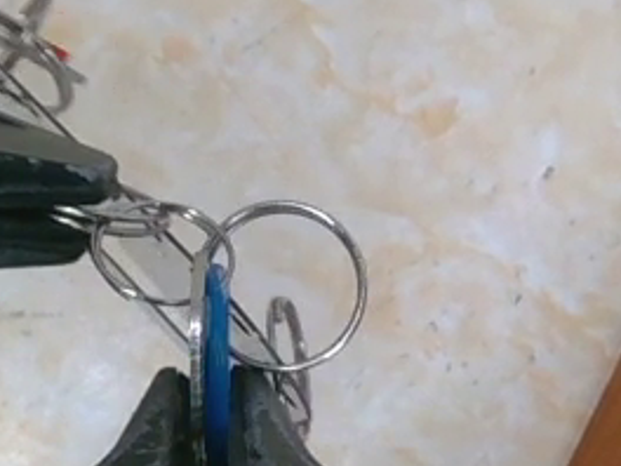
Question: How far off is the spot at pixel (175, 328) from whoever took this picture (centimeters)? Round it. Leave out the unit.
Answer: 40

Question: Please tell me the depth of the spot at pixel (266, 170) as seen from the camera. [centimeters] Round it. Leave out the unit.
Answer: 41

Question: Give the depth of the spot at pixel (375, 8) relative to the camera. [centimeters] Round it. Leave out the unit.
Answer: 41

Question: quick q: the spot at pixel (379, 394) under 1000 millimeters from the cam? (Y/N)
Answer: Y

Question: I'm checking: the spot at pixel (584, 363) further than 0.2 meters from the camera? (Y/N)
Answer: Y

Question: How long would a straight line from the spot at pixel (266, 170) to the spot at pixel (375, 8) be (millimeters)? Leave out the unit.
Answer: 79

